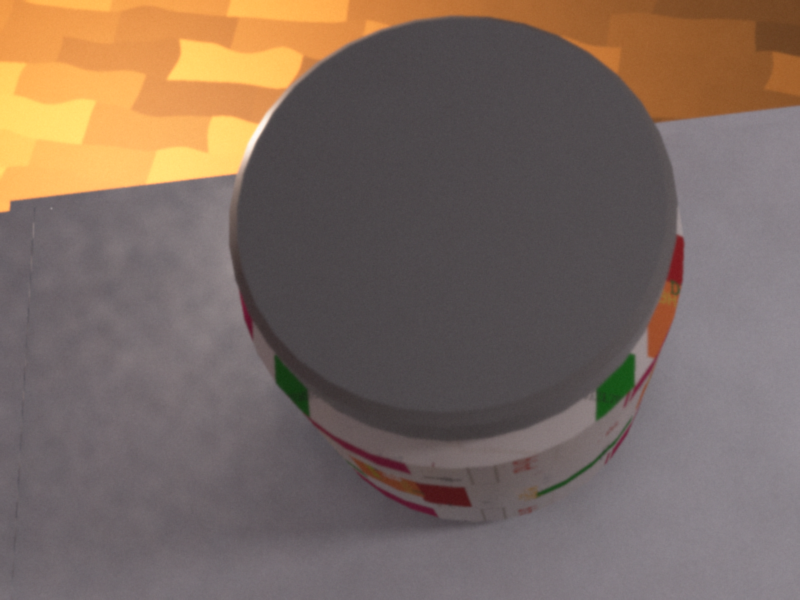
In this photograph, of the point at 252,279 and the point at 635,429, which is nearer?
the point at 252,279

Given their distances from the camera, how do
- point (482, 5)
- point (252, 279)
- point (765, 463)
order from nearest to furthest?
point (252, 279) < point (765, 463) < point (482, 5)

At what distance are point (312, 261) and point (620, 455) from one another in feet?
0.369

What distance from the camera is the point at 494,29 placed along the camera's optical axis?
0.620 ft

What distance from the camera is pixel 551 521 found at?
0.251 m

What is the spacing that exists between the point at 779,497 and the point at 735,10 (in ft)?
2.135

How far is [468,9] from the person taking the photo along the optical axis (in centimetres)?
84.2

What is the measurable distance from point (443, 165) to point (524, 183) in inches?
0.57

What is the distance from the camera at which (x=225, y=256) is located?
286 millimetres

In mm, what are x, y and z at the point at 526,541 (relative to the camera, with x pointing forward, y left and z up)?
(250, -31, -58)

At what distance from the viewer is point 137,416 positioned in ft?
0.897

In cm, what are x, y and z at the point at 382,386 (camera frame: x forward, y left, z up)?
(16.9, 0.3, -1.4)

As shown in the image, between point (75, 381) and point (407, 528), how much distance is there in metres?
0.099

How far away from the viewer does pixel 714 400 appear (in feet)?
0.841

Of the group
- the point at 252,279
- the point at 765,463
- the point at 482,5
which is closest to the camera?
the point at 252,279

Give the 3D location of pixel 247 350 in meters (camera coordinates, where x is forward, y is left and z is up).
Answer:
(0.276, 0.041, -0.013)

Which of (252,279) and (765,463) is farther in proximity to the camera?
(765,463)

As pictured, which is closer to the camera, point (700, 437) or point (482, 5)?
point (700, 437)

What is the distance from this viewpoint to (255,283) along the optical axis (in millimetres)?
178

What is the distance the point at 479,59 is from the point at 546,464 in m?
0.076

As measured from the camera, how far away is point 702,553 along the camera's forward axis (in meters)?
0.244

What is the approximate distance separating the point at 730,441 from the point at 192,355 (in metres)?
0.140

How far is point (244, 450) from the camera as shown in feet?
0.875
